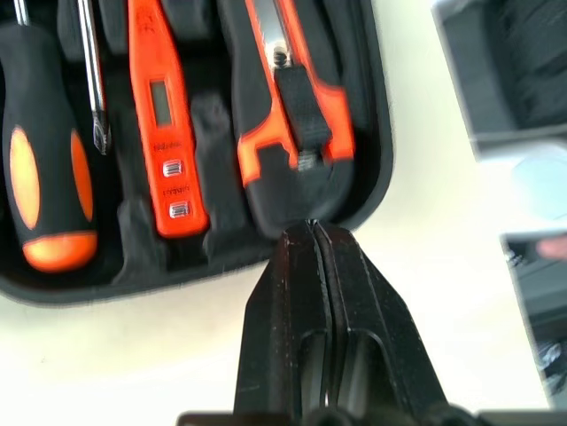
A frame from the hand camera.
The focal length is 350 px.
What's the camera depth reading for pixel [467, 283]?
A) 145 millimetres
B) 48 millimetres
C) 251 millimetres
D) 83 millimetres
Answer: A
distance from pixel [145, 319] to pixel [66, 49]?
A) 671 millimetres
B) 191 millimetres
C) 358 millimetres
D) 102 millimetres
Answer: D
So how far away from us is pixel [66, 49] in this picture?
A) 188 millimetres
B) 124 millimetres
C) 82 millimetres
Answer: B
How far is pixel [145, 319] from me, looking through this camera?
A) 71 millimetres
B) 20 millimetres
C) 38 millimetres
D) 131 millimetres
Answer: D
